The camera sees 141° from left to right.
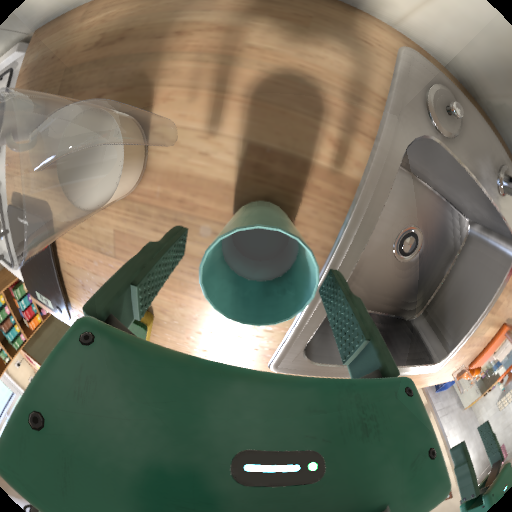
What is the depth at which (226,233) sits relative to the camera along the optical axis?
10.9 cm

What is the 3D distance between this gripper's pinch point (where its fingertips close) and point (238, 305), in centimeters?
3.5

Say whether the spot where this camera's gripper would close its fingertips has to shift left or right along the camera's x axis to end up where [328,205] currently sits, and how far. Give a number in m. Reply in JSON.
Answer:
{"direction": "right", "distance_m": 0.071}

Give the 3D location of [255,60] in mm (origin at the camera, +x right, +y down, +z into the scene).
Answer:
(0, -180, 131)

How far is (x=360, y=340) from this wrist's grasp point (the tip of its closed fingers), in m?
0.086

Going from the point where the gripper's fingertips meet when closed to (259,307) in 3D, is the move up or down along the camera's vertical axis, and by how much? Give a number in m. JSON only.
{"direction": "down", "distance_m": 0.035}

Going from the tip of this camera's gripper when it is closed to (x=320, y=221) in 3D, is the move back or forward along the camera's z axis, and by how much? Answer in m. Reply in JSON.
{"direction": "forward", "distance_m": 0.056}

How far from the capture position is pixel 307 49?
122mm

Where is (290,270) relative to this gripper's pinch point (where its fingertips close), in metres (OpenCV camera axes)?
(0.028, 0.008, 0.026)

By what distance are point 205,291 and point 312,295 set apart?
68 mm

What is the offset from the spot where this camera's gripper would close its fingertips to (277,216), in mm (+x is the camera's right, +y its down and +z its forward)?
(13, -31, -10)

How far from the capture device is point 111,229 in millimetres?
211

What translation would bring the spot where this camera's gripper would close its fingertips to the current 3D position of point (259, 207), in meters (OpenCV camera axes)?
(0.001, -0.042, 0.011)

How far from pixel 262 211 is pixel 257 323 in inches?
3.08

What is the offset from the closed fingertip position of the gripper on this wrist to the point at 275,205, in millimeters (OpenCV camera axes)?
(17, -52, 45)

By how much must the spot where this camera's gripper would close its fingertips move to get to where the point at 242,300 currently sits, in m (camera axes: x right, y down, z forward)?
(-0.012, 0.030, 0.010)

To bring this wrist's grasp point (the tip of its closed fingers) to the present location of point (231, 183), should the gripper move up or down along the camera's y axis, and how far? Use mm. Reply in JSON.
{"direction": "up", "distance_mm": 73}

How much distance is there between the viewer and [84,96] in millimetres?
133

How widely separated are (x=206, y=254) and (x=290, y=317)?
7.0cm

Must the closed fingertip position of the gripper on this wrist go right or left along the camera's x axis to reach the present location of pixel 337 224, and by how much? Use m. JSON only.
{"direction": "right", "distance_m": 0.083}
